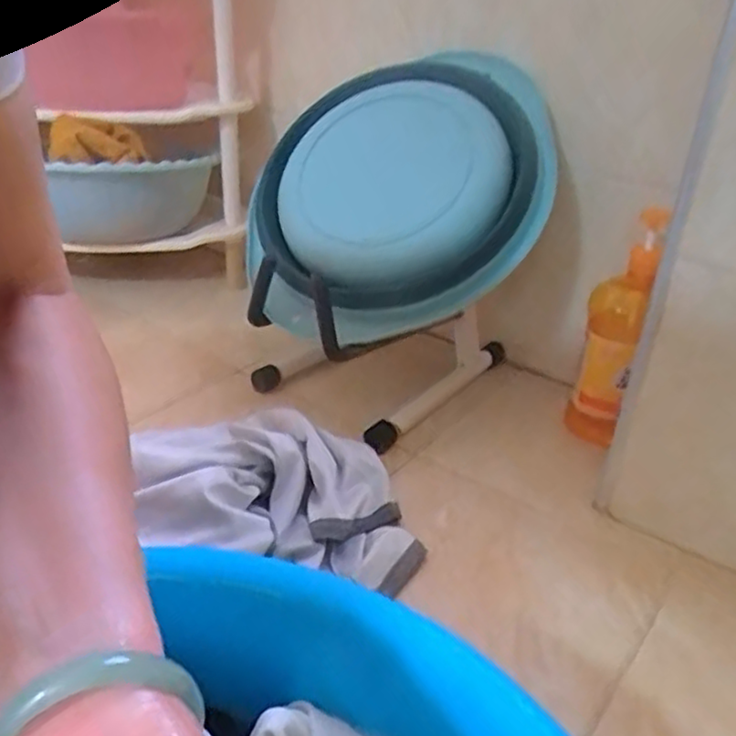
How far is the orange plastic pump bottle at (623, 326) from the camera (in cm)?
80.7
